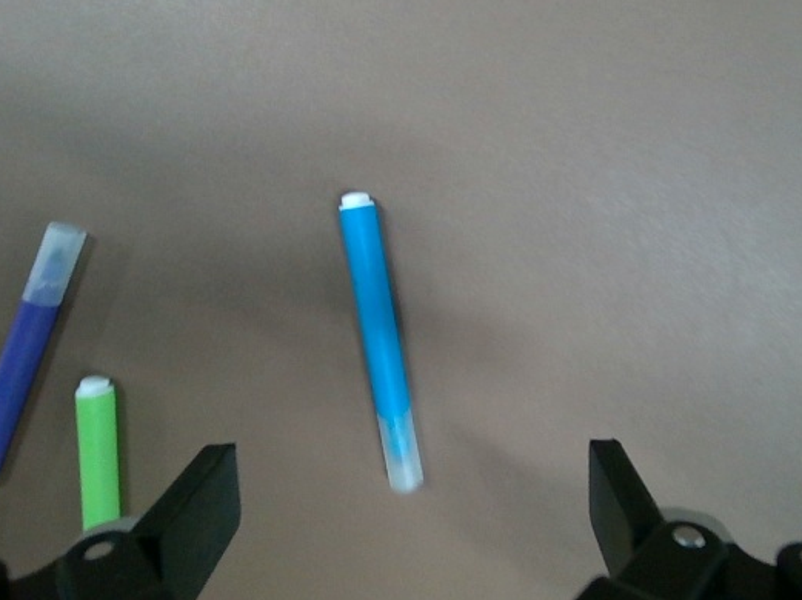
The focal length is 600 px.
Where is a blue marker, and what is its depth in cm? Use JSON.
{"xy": [377, 334], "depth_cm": 25.8}
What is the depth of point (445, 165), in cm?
26.1
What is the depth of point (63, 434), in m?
0.278
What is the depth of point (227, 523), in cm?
14.1
